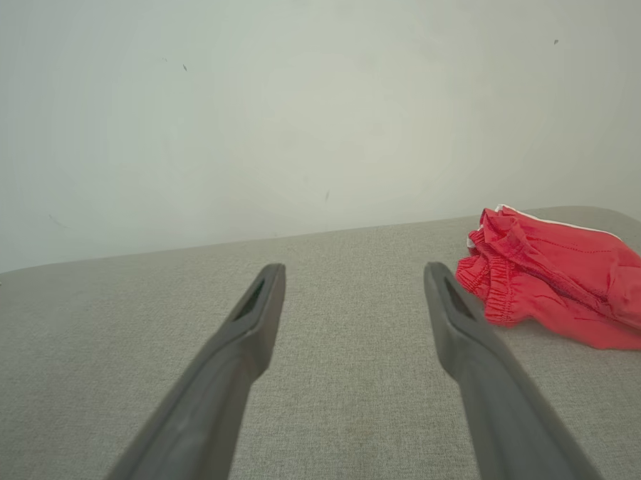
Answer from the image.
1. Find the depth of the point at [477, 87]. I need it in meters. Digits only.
0.495
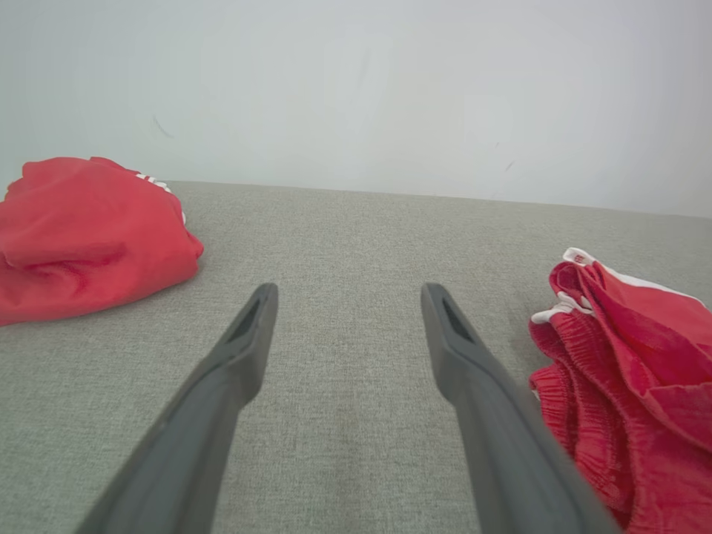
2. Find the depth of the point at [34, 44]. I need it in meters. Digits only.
0.455
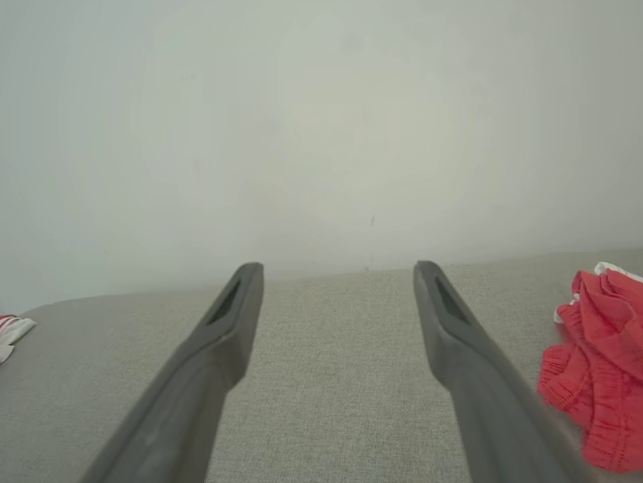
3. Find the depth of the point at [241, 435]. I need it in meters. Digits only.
0.287
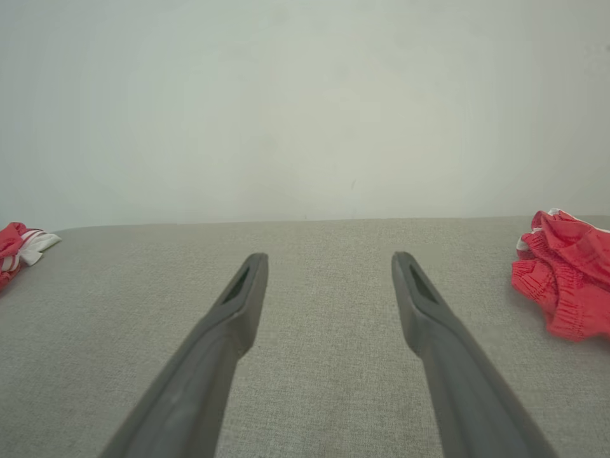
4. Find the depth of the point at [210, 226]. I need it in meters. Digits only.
0.485
